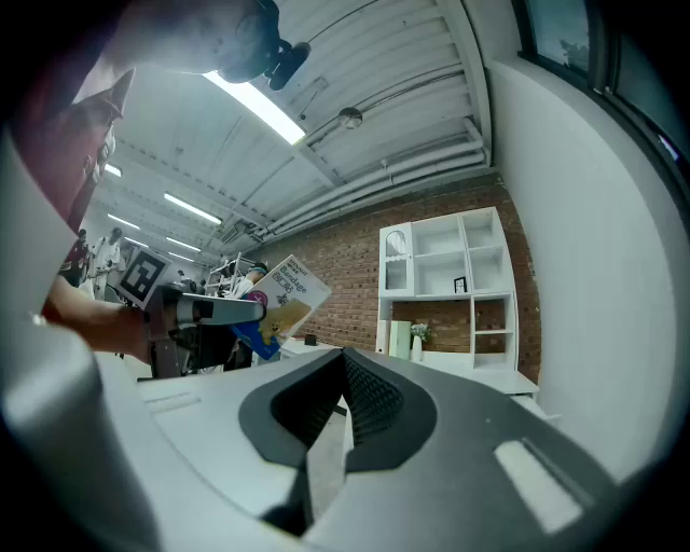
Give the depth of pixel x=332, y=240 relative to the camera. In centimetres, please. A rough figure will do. About 235 centimetres.
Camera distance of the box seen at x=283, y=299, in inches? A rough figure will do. About 9 inches.
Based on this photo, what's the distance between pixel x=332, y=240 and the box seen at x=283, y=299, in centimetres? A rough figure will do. About 219 centimetres.
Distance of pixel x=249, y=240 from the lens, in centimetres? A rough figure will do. About 376 centimetres.
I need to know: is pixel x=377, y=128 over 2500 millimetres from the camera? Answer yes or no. No.
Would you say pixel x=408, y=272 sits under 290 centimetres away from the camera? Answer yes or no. Yes.
